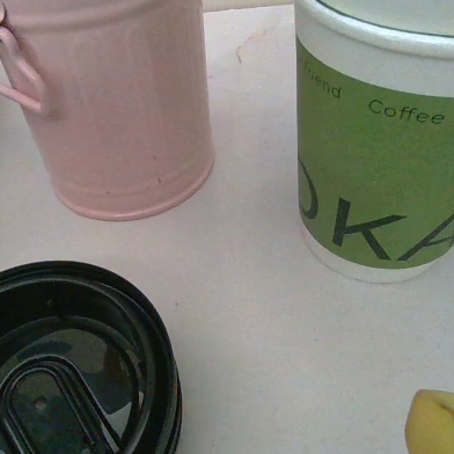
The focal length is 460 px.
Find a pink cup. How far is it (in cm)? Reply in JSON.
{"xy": [100, 48], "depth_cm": 15.9}
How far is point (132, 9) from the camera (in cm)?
15.3
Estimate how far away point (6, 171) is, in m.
0.264
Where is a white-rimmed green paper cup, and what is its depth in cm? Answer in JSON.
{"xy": [418, 121], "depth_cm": 11.9}
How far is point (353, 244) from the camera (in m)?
0.172
